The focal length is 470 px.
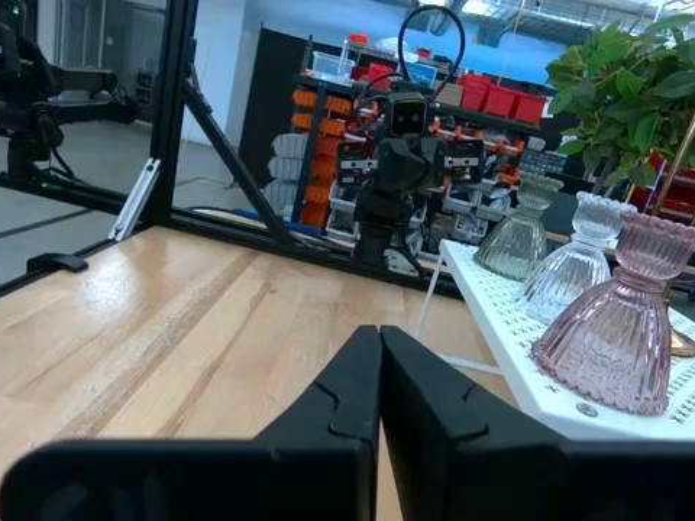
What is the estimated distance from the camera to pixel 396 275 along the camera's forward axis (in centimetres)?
76.4

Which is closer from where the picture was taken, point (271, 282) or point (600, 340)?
point (600, 340)

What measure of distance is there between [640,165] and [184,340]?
1.869 ft

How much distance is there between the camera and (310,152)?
2.757 meters

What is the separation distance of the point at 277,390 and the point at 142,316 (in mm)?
173

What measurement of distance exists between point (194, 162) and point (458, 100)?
98.19 inches

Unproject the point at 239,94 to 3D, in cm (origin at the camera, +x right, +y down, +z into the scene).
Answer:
(-110.8, -169.6, 475.7)

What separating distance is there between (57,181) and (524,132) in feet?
6.673

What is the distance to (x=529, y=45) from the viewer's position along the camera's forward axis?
4230 millimetres

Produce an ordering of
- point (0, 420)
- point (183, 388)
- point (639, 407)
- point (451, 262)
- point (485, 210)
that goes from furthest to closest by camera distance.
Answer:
point (485, 210) > point (451, 262) > point (183, 388) > point (0, 420) > point (639, 407)

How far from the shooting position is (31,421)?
1.013 feet

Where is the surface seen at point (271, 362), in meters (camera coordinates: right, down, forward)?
(-0.074, 0.099, 0.453)

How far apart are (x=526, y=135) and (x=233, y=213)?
1815 millimetres

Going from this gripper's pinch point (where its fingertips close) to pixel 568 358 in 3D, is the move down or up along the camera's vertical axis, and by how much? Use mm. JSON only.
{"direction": "down", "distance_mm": 31}

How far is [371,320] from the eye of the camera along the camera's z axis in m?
0.609

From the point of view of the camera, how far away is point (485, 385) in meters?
0.511

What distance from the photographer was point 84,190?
79.1 cm

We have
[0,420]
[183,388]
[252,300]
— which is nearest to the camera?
[0,420]

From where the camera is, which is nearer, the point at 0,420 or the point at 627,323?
the point at 627,323

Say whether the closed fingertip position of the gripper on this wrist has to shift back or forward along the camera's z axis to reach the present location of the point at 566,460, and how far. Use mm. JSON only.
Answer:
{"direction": "back", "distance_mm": 74}

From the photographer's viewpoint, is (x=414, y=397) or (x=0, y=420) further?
(x=0, y=420)

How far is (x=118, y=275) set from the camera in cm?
55.1

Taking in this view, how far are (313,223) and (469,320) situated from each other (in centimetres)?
224.6

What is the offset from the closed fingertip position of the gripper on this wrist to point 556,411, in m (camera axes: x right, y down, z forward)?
(0.089, 0.050, 0.107)

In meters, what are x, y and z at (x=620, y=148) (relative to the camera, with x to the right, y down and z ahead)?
(0.311, -0.128, 0.545)

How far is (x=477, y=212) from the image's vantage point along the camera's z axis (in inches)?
89.95

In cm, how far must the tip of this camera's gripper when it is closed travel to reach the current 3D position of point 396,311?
55.4
